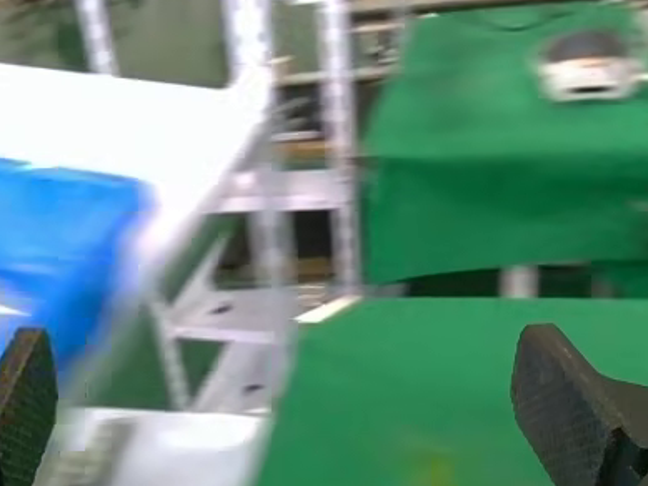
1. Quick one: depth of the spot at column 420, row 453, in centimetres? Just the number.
65.7
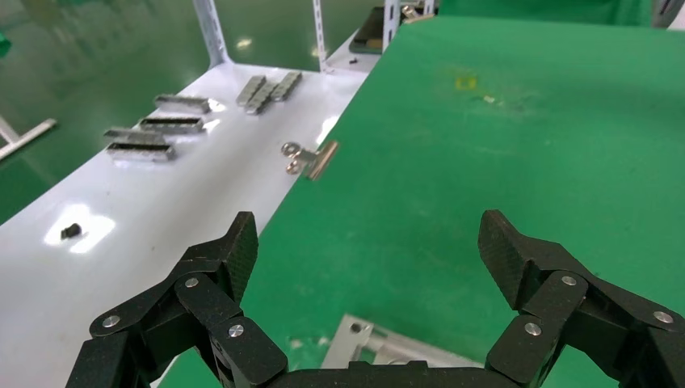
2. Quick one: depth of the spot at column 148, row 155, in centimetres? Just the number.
62.6
